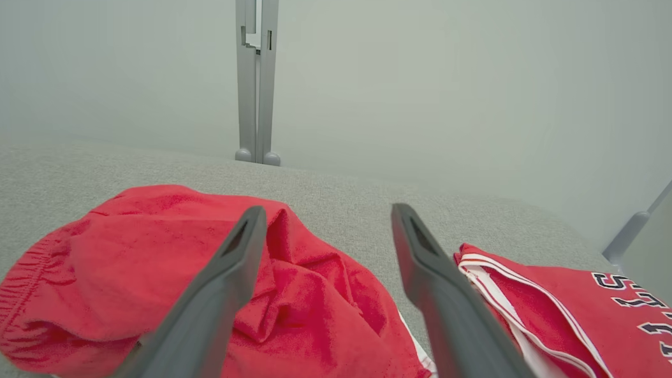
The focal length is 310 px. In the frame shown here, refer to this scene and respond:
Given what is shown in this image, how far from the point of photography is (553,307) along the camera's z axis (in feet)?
0.859

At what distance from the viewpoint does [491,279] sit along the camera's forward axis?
280 mm

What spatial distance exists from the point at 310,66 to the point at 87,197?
1.537 feet

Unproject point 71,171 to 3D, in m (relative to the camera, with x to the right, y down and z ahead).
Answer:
(-0.312, -0.021, 0.344)

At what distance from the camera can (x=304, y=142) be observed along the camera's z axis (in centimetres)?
72.8

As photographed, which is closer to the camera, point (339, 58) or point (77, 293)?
point (77, 293)

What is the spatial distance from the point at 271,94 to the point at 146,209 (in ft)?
1.663

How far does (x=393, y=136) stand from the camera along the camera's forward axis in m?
0.715

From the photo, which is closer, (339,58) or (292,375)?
(292,375)

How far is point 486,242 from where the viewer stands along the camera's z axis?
36.6 cm

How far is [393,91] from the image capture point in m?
0.662

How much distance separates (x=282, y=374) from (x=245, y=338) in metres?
0.034

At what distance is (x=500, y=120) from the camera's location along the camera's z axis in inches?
27.21

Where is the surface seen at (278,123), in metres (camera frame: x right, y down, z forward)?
(-0.131, -0.147, 0.706)

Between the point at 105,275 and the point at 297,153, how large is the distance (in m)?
0.599

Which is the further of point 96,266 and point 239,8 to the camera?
point 239,8

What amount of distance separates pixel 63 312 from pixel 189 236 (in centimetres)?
7.5

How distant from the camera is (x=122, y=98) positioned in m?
0.676

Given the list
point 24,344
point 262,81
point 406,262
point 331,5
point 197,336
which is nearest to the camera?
point 197,336

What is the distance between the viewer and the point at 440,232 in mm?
366

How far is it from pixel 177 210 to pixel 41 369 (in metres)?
0.118

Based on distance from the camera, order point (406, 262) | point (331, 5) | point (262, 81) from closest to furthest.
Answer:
point (406, 262) → point (331, 5) → point (262, 81)

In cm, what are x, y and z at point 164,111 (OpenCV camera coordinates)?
(-39.2, -17.8, 69.1)
